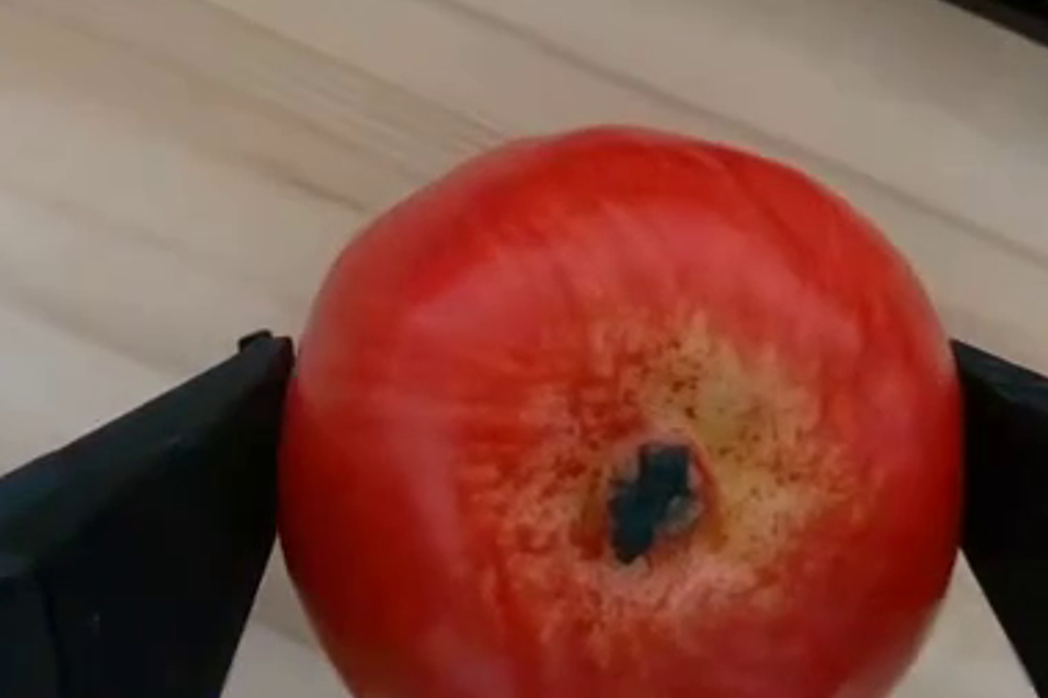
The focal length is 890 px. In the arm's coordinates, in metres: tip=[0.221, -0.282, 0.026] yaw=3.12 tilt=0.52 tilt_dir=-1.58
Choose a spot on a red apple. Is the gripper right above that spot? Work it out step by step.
Red apple: pixel (624, 417)
Spot straight below the gripper: (621, 371)
Error right in the picture ≈ -0.003 m
Error up in the picture ≈ -0.004 m
Picture right, in the arm's axes = (cos(yaw), sin(yaw)) = (cos(3.12), sin(3.12)) = (-1.000, 0.022)
Picture up, in the arm's axes = (-sin(yaw), cos(yaw)) = (-0.022, -1.000)
Move = error right · picture right + error up · picture up = -0.003 · (-1.000, 0.022) + (-0.004) · (-0.022, -1.000) = (0.003, 0.004) m
Target = tip + move = (0.221, -0.282) + (0.003, 0.004) = (0.224, -0.278) m
Distance to move = √(0.003² + 0.004²) = 0.005 m
Lined up (within 0.02 m)? 0.005 < 0.02, so yes
